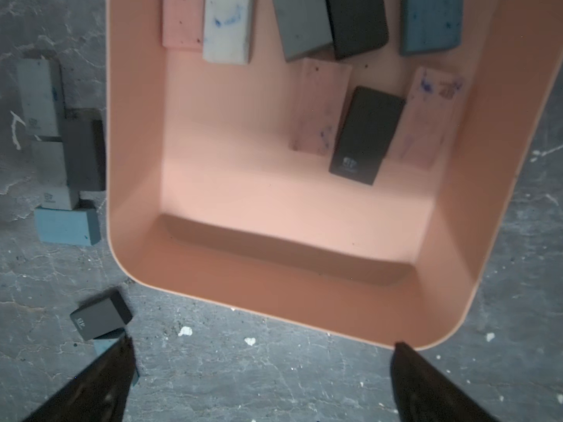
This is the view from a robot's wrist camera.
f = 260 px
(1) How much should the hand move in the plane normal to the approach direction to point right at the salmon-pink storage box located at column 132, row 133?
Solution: Shift 75 mm to the left and 56 mm up.
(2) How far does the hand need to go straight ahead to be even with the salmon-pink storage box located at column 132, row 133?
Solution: About 83 mm, forward only.
